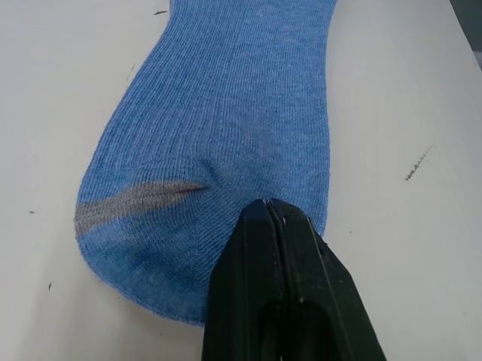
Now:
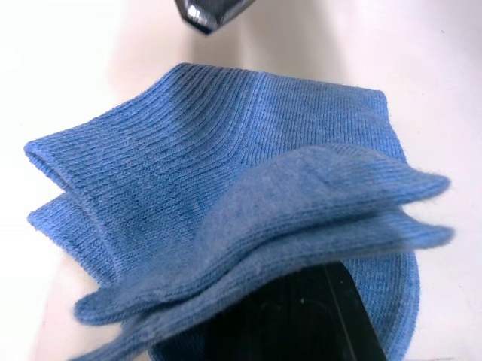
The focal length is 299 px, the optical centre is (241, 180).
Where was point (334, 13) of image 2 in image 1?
out of view
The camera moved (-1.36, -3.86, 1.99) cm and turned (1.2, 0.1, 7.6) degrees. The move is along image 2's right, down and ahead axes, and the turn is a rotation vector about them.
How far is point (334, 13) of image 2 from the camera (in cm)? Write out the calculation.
Match in image 1: out of view, so can't triangulate
Depth: about 19.0 cm
